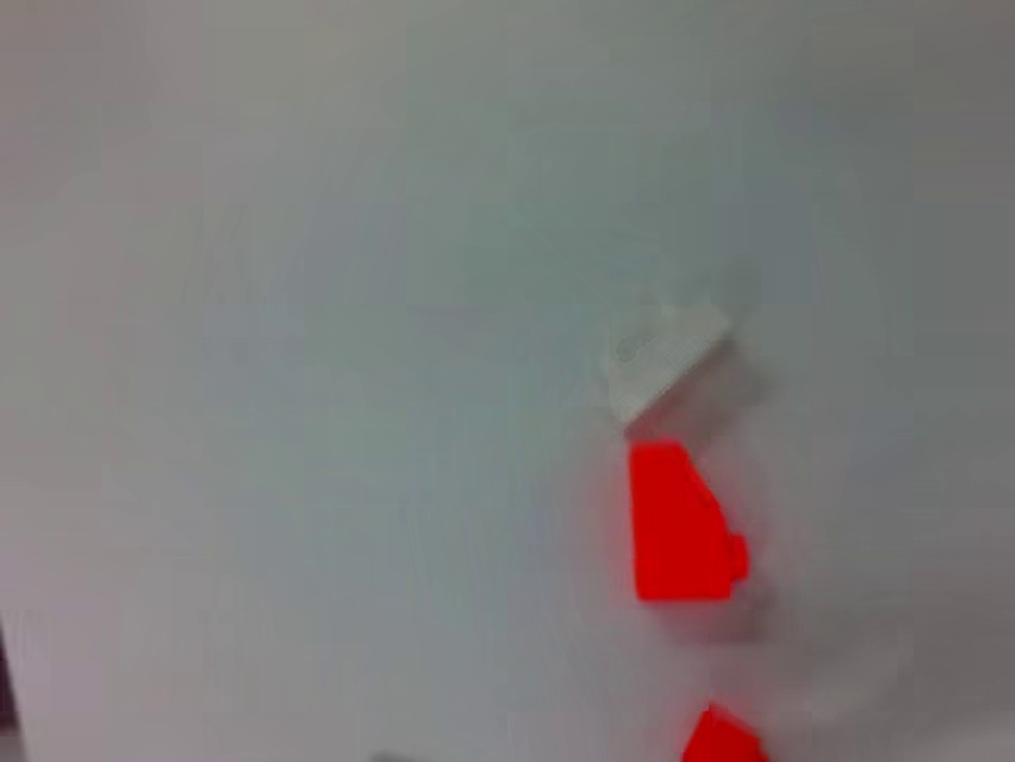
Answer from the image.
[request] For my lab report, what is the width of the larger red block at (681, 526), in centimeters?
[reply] 2.0 centimeters
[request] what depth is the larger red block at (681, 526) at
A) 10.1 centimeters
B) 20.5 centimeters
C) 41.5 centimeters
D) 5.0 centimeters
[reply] B
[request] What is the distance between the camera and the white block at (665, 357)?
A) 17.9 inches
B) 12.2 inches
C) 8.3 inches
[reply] C
